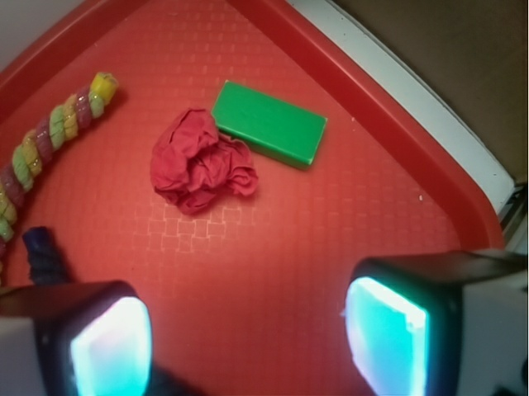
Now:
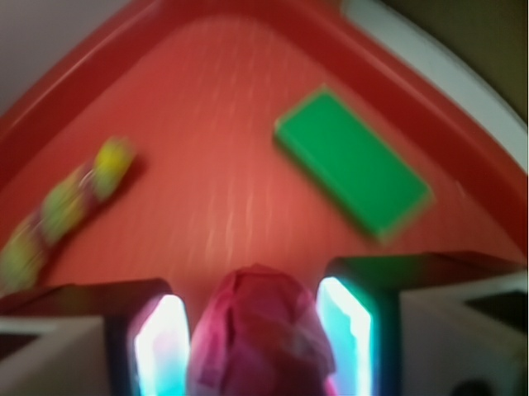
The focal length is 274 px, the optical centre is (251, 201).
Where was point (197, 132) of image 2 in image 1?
[164, 75]
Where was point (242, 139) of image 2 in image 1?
[198, 82]
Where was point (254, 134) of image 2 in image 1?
[207, 79]
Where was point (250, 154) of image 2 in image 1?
[204, 94]
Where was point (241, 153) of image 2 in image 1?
[197, 92]
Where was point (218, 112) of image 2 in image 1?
[181, 61]
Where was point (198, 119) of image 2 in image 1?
[165, 66]
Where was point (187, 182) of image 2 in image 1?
[154, 112]
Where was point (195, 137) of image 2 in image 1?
[162, 79]
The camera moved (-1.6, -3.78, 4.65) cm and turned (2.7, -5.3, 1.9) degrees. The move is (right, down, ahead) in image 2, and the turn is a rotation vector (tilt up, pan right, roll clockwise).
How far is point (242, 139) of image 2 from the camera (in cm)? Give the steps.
Same point in image 1: (198, 82)
Lens distortion: small
Corrected for the turn = (198, 82) rotated by (-2.7, 5.3, -1.9) degrees = (221, 100)
Shift in y = 100 - 139 = -39 px
Pixels from centre = 100 - 201 = -101 px
Depth = (focal length * move down - pixels from centre * move ahead) / shift = (274 * (-3.78) - (-101) * 4.65) / (-39) = (-1035.72 - (-469.65)) / (-39) = -566.07 / (-39) = 14.5 cm
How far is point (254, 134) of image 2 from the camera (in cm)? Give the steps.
Same point in image 1: (207, 79)
Lens distortion: small
Corrected for the turn = (207, 79) rotated by (-2.7, 5.3, -1.9) degrees = (230, 96)
Shift in y = 96 - 134 = -38 px
Pixels from centre = 96 - 201 = -105 px
Depth = (focal length * move down - pixels from centre * move ahead) / shift = (274 * (-3.78) - (-105) * 4.65) / (-38) = (-1035.72 - (-488.25)) / (-38) = -547.47 / (-38) = 14.4 cm
